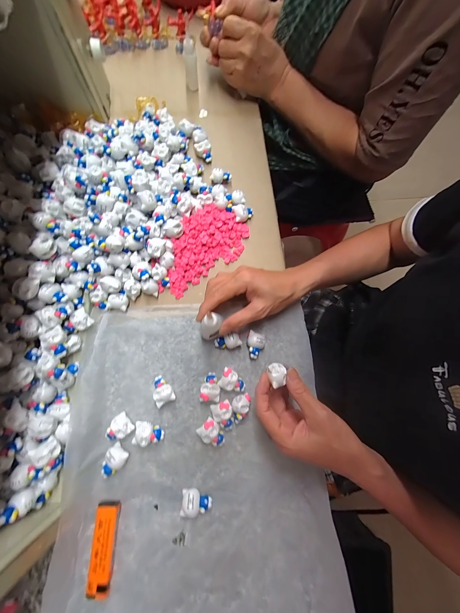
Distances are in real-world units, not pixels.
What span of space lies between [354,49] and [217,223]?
289 mm

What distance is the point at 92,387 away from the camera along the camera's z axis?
301 mm

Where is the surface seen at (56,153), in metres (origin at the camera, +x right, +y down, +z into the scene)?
(-0.252, -0.223, 0.345)

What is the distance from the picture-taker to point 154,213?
0.33m

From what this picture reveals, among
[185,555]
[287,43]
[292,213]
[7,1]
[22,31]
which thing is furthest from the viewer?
[292,213]

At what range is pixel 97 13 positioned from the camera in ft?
1.42

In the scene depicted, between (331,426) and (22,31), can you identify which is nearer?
(331,426)

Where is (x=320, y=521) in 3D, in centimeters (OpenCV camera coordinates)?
(10.3, 24.5, 27.0)

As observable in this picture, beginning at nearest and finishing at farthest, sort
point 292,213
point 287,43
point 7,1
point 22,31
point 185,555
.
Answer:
point 7,1
point 185,555
point 22,31
point 287,43
point 292,213

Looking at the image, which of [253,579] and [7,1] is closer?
[7,1]

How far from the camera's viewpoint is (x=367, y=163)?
38.2cm

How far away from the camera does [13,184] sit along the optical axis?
301 millimetres

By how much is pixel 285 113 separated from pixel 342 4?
5.33 inches

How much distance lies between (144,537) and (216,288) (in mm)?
294

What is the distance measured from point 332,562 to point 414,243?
0.38 meters

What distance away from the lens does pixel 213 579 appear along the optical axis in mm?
259

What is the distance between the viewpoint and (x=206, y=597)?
25.5 cm

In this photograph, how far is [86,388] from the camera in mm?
297

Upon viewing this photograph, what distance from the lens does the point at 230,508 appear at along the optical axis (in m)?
0.28

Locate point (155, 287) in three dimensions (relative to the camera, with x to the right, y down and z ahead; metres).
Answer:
(-0.104, -0.026, 0.331)

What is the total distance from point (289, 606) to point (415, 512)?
0.17 metres

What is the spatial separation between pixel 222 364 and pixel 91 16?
665 mm

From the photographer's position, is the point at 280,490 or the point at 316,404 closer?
the point at 316,404
